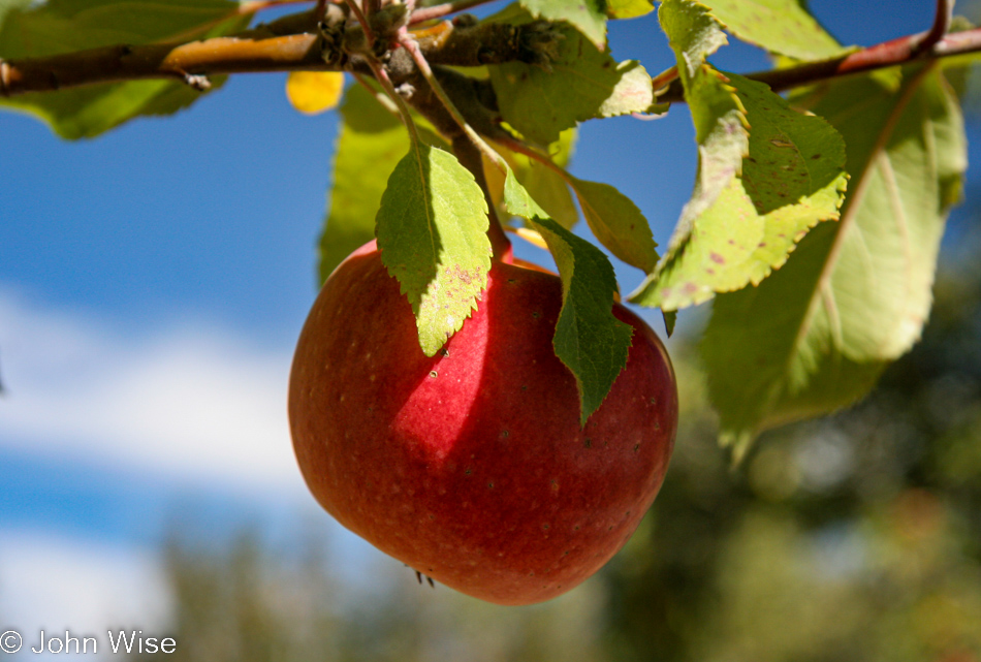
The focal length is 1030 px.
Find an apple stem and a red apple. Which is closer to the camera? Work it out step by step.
Apple stem: at (478, 174), depth ≈ 19.5 cm
Red apple: at (475, 434), depth ≈ 16.9 cm
Compare the depths: 16.9 < 19.5
Closer: red apple
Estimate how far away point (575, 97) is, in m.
0.18
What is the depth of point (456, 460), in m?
0.17
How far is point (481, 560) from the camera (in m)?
0.18
